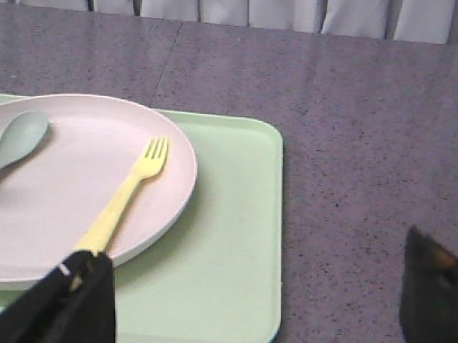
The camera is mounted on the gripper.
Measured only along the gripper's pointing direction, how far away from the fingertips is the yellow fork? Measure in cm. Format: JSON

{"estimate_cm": 33.9}

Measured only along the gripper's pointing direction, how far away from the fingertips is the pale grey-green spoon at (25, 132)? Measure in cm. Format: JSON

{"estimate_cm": 36.0}

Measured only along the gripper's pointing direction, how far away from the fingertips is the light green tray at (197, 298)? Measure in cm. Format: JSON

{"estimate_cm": 21.4}

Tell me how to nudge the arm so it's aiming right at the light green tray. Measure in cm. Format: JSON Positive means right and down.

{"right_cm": -3.5, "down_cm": 16.4}

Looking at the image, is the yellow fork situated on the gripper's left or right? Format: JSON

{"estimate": "left"}

